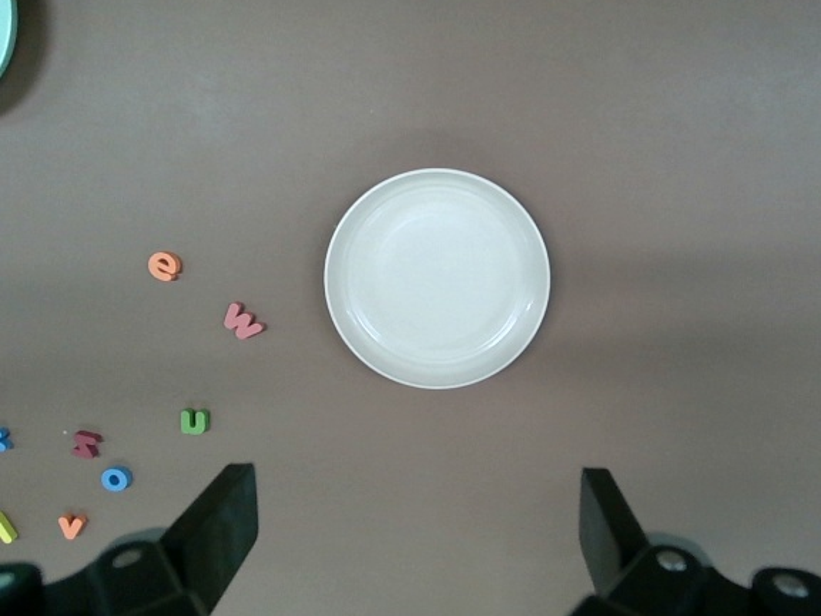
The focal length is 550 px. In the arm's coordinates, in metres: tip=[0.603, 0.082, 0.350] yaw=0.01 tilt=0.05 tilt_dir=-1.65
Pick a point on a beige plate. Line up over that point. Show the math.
Beige plate: at (435, 277)
Where the gripper would land: (445, 280)
Gap right in the image ~ -0.010 m
Gap up in the image ~ 0.003 m
Image right, in the arm's axes = (cos(yaw), sin(yaw)) = (cos(0.01), sin(0.01)) = (1.000, 0.010)
Image up, in the arm's axes = (-sin(yaw), cos(yaw)) = (-0.010, 1.000)
Move = gap right * image right + gap up * image up = -0.010 * (1.000, 0.010) + 0.003 * (-0.010, 1.000) = (-0.010, 0.003) m
Target = tip + move = (0.603, 0.082) + (-0.010, 0.003) = (0.593, 0.085) m
Distance to move = sqrt((-0.010)**2 + 0.003**2) = 0.010 m
Already lined up (within 0.02 m)? 0.010 < 0.02, so yes
